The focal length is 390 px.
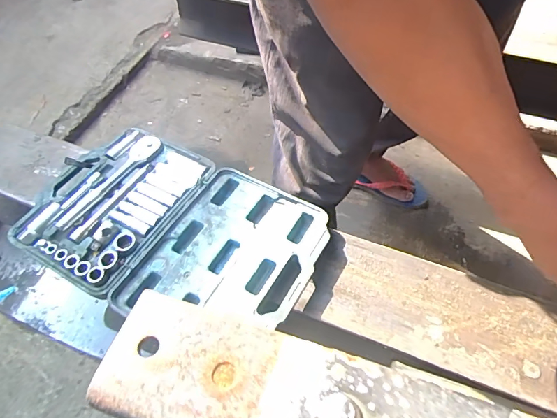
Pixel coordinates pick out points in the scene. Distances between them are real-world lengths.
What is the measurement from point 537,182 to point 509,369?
23.8 cm

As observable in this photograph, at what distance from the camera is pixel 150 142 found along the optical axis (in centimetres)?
59.5

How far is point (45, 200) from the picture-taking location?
536 mm

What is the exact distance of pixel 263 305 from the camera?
449 mm

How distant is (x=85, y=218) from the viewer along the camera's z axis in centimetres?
51.9

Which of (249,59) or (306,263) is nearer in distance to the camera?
(306,263)

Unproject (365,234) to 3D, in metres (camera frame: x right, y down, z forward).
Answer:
(0.221, 0.065, 0.998)

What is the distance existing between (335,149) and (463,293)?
0.235 meters

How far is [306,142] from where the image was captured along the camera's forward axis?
532mm

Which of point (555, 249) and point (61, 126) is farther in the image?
point (61, 126)

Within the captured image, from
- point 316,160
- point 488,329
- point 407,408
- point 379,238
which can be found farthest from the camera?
point 379,238

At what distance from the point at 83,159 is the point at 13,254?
0.524m

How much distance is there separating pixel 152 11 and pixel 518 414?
1612 millimetres

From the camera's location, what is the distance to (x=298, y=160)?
558 millimetres

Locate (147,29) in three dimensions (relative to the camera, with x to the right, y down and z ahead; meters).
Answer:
(-0.468, -0.638, 1.394)

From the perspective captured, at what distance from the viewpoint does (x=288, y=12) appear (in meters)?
0.412

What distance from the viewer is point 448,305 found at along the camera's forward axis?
0.474 meters

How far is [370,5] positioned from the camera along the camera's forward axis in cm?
24.4

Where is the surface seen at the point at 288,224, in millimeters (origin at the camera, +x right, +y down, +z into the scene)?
(14, 21, 518)

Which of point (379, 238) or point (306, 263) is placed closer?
point (306, 263)

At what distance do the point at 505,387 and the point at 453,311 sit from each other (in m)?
0.091

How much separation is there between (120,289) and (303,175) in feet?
0.937

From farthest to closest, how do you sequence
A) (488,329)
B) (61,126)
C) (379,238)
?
1. (61,126)
2. (379,238)
3. (488,329)
